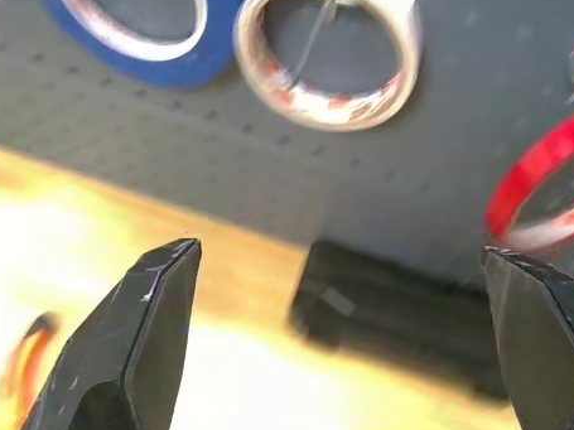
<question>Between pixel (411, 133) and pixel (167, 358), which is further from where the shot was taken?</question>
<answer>Pixel (411, 133)</answer>
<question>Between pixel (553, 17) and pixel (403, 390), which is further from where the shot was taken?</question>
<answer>Pixel (403, 390)</answer>
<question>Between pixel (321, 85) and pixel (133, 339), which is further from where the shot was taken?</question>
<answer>Pixel (321, 85)</answer>
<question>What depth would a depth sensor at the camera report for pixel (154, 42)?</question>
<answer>0.269m</answer>
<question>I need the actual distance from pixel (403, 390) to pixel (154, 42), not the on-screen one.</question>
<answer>0.319m</answer>
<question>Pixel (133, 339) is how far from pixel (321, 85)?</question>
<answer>0.203m</answer>
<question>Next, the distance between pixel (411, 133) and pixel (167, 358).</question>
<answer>0.217m</answer>
